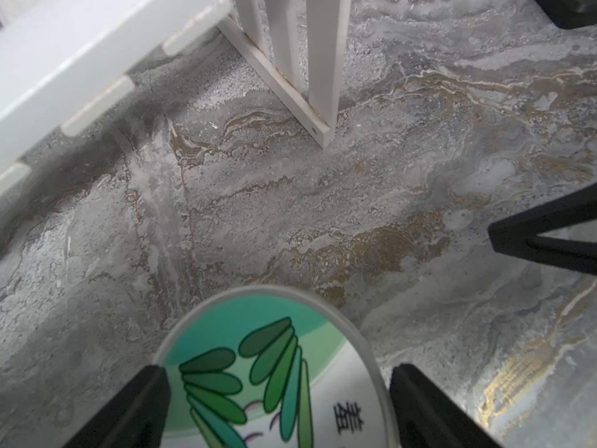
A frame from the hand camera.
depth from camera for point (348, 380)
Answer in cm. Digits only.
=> 9.2
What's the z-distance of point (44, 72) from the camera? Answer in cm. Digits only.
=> 5.7
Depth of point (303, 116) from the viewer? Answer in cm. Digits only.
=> 18.7
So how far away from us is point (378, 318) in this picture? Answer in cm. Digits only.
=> 17.5
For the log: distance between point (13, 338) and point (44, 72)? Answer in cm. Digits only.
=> 21.6
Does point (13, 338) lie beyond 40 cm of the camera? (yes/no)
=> No
